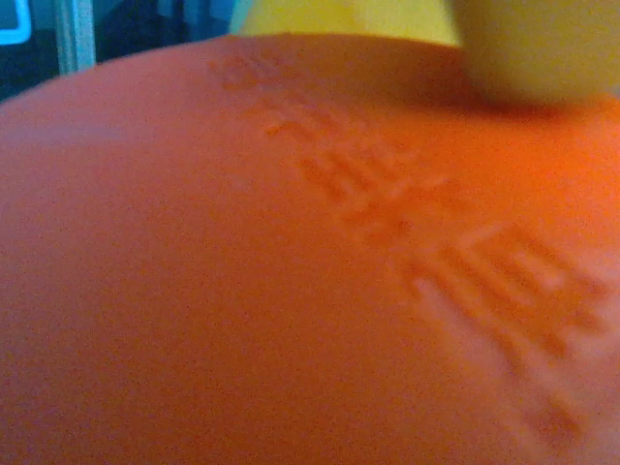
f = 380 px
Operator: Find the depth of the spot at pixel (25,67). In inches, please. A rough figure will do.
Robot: 23 inches
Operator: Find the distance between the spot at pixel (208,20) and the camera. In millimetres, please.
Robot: 597 millimetres
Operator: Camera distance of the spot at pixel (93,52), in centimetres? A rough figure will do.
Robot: 64 centimetres
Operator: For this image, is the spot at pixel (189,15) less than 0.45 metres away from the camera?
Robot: no
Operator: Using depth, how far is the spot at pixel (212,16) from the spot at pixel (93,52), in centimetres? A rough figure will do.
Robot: 22 centimetres
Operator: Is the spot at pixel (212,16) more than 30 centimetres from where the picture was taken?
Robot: yes
